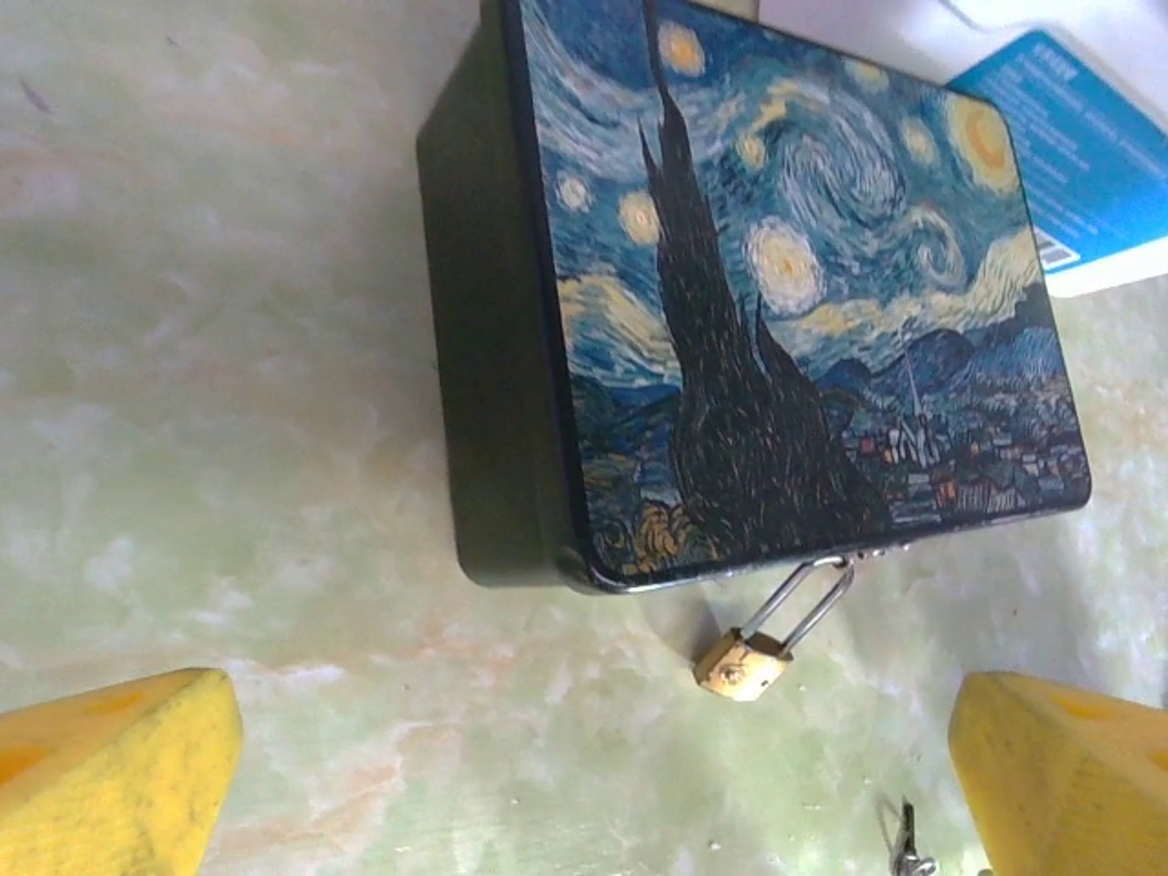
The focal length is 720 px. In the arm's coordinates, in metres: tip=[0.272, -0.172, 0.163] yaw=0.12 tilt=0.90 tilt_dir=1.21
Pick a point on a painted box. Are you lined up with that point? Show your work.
Painted box: pixel (785, 311)
Where the gripper would land, going straight down: (348, 639)
Gap right in the image ~ 0.103 m
Gap up in the image ~ 0.099 m
Image right, in the arm's axes = (cos(yaw), sin(yaw)) = (cos(0.12), sin(0.12)) = (0.993, 0.120)
Image up, in the arm's axes = (-sin(yaw), cos(yaw)) = (-0.120, 0.993)
Move = gap right * image right + gap up * image up = 0.103 * (0.993, 0.120) + 0.099 * (-0.120, 0.993) = (0.090, 0.111) m
Goal = tip + move = (0.272, -0.172) + (0.090, 0.111) = (0.362, -0.061) m
Length of the move = sqrt(0.090**2 + 0.111**2) = 0.143 m
Lined up (within 0.02 m)? 0.143 >= 0.02, so no
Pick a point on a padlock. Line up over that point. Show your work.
Padlock: pixel (741, 663)
Where the gripper would land, going straight down: (348, 639)
Gap right in the image ~ 0.139 m
Gap up in the image ~ -0.008 m
Image right, in the arm's axes = (cos(yaw), sin(yaw)) = (cos(0.12), sin(0.12)) = (0.993, 0.120)
Image up, in the arm's axes = (-sin(yaw), cos(yaw)) = (-0.120, 0.993)
Move = gap right * image right + gap up * image up = 0.139 * (0.993, 0.120) + (-0.008) * (-0.120, 0.993) = (0.139, 0.009) m
Goal = tip + move = (0.272, -0.172) + (0.139, 0.009) = (0.411, -0.163) m
Length of the move = sqrt(0.139**2 + 0.009**2) = 0.139 m
Lined up before moving (within 0.02 m)? 0.139 >= 0.02, so no
